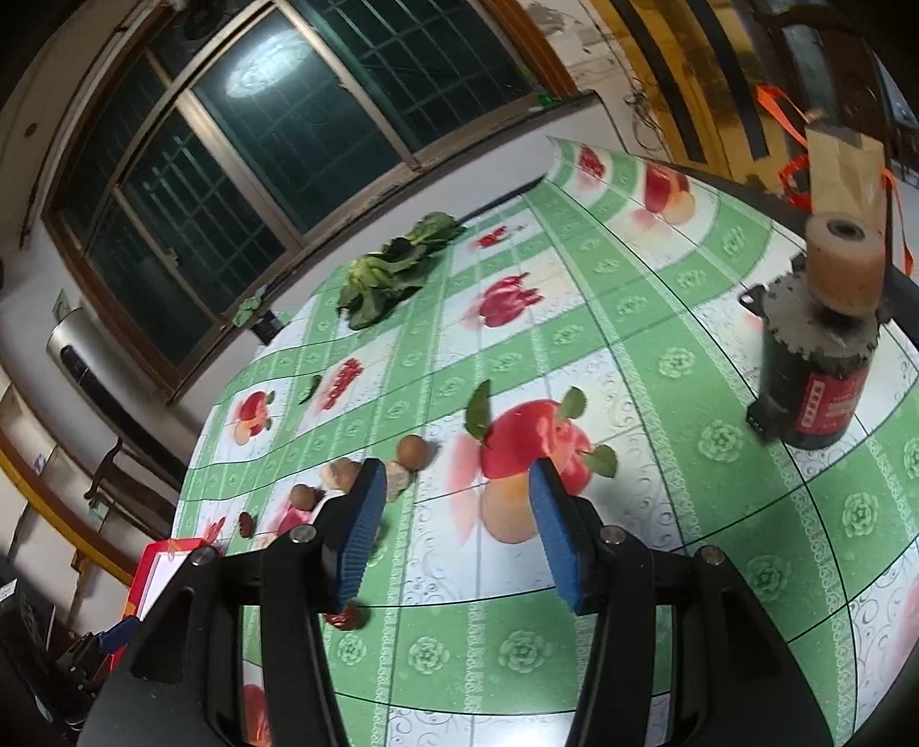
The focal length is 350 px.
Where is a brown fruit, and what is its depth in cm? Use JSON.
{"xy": [413, 447], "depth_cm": 22.0}
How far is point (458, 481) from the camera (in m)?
0.203
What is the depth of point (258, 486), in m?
0.349
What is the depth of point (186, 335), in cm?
159.0
